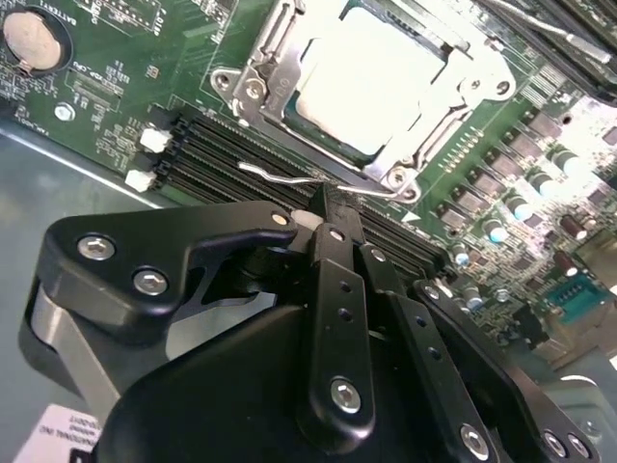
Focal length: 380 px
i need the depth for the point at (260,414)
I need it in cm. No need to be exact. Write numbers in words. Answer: Six centimetres
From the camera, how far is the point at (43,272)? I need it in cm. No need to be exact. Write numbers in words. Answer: Seven centimetres
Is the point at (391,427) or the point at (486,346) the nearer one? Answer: The point at (391,427)
